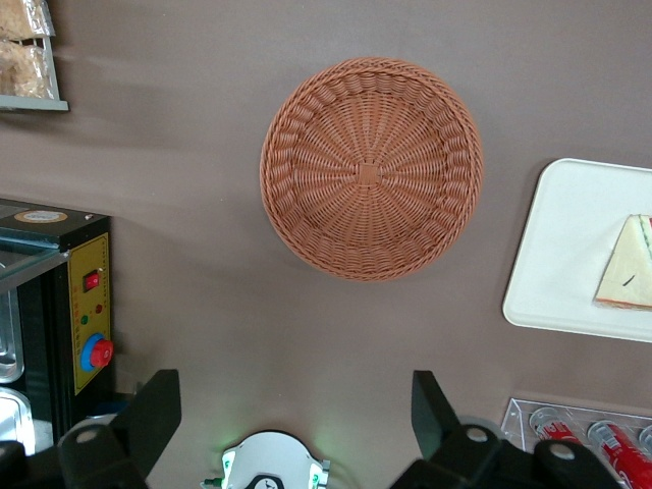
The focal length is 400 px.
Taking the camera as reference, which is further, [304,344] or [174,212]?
[304,344]

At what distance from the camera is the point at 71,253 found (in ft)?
1.70

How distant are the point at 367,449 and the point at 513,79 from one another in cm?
65.9

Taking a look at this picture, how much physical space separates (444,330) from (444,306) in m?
0.04

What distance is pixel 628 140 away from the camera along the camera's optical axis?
1.795 feet

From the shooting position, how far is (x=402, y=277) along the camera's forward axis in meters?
0.62

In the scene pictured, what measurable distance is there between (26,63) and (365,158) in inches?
17.84

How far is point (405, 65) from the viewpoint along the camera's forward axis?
0.47m

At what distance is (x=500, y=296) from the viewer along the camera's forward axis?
0.63 m

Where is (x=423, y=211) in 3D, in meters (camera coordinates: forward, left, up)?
(0.574, -0.137, 0.056)

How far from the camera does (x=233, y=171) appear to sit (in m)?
0.58

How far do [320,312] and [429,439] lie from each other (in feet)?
1.74

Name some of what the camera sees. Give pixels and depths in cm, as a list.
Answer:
- tray (571, 256): 60.0 cm
- basket (370, 167): 55.6 cm
- sandwich (630, 277): 56.4 cm

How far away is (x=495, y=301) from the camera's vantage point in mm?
630

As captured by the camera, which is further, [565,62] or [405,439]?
[405,439]

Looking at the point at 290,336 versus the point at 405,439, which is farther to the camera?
the point at 405,439

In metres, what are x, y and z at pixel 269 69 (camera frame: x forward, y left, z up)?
(0.537, 0.081, 0.246)

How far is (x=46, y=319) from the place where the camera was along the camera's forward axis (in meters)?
0.52
